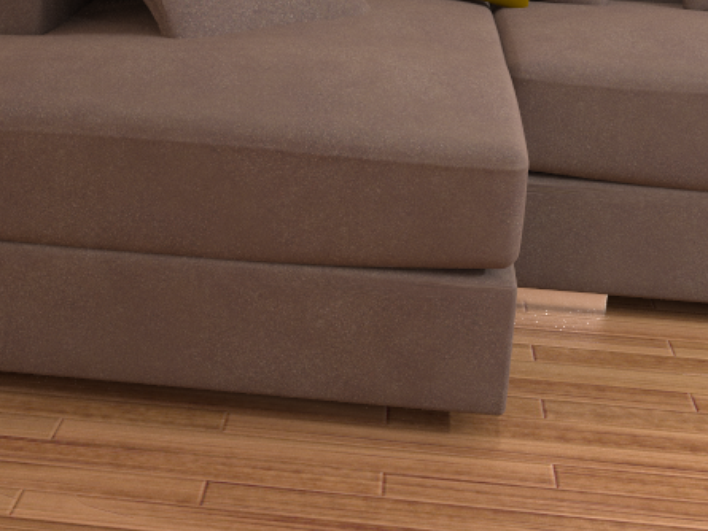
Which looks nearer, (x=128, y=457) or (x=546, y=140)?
(x=128, y=457)

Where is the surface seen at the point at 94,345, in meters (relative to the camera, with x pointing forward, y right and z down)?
(2.51, -0.46, 0.14)

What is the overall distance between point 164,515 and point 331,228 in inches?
21.9

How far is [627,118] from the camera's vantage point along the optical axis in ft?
9.74

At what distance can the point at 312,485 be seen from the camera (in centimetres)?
235

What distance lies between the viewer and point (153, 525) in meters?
2.19

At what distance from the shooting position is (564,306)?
3.16 m

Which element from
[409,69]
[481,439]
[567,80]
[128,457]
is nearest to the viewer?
[128,457]

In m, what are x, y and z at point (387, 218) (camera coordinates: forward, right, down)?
(2.40, 0.06, -0.08)

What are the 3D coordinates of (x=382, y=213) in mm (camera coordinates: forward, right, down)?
(2396, 48, -88)

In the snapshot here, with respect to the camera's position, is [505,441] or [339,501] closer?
[339,501]

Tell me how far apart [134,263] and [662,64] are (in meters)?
1.23

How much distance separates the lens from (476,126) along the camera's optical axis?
246 centimetres

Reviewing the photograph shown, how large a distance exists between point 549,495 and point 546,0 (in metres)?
1.72

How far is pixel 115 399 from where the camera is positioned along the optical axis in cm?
259

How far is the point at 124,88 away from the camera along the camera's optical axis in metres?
2.47

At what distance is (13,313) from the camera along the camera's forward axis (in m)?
2.50

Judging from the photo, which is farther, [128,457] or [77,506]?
[128,457]

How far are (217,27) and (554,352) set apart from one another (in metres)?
0.95

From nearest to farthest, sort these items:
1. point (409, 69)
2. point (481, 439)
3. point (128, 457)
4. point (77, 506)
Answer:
point (77, 506) < point (128, 457) < point (481, 439) < point (409, 69)

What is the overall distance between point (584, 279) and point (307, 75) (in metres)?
0.86

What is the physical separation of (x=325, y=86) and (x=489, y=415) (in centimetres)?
67

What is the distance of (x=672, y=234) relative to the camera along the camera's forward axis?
3.06 metres
